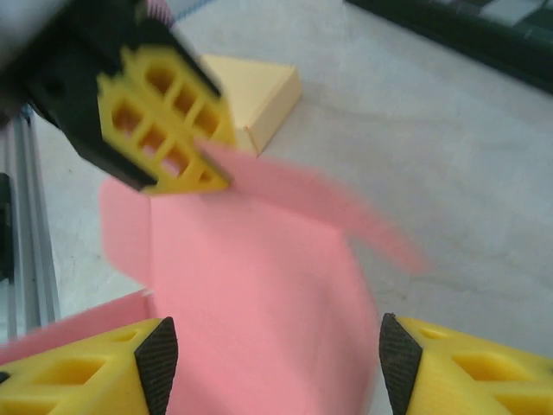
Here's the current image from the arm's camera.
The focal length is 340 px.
Where's the yellow box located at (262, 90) relative to the claw, left or right?
left
Find the distance between the yellow box and the camera. I need it in centimetres.
37.9 centimeters
